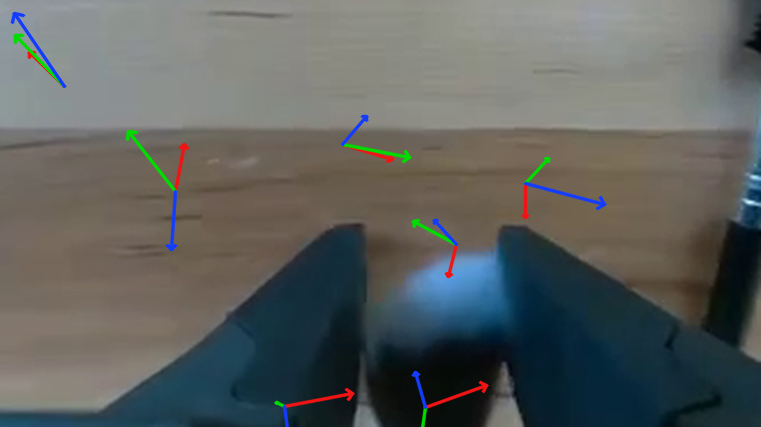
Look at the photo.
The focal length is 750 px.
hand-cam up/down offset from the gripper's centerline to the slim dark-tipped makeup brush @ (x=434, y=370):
Down: 0.8 centimetres.
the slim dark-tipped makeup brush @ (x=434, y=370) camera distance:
9.9 centimetres.
